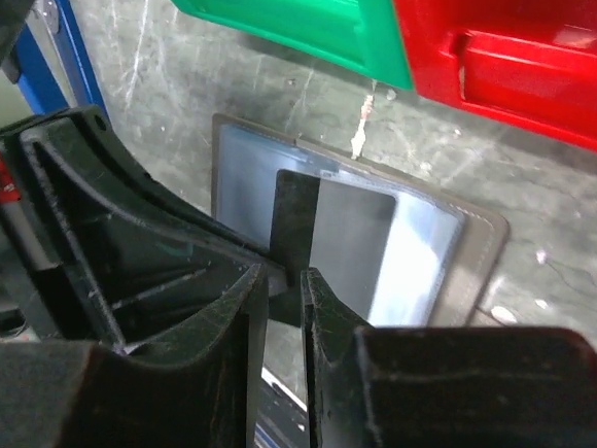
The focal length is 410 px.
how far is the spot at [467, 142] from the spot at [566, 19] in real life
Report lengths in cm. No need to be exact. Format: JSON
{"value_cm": 5}

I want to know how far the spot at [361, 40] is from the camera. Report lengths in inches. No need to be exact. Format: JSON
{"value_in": 5}

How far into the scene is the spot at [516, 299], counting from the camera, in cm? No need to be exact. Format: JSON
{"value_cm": 15}

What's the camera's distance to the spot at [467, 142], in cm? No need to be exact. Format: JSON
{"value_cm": 15}

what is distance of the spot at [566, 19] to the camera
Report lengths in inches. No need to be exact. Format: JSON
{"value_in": 5}

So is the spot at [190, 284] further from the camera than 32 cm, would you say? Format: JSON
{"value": false}

